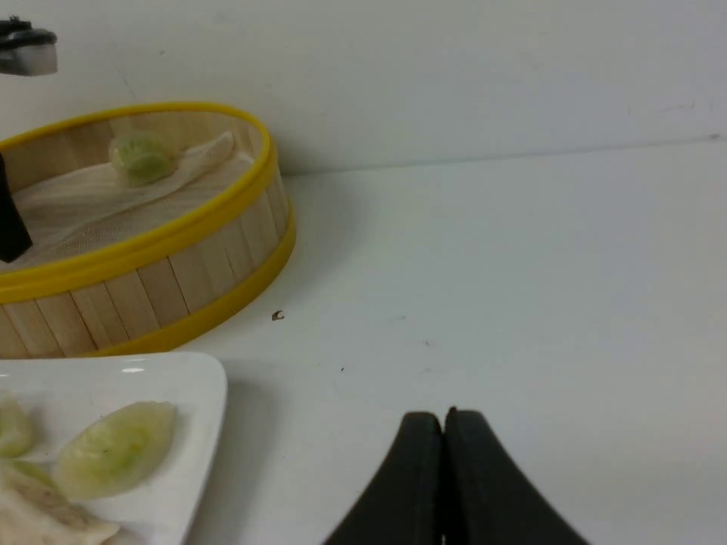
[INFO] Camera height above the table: 24.2 cm
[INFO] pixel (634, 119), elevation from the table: 2.2 cm
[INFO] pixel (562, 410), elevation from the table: 0.0 cm
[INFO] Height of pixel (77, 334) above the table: 2.9 cm
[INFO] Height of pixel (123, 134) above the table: 5.4 cm
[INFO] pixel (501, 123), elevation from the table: 2.8 cm
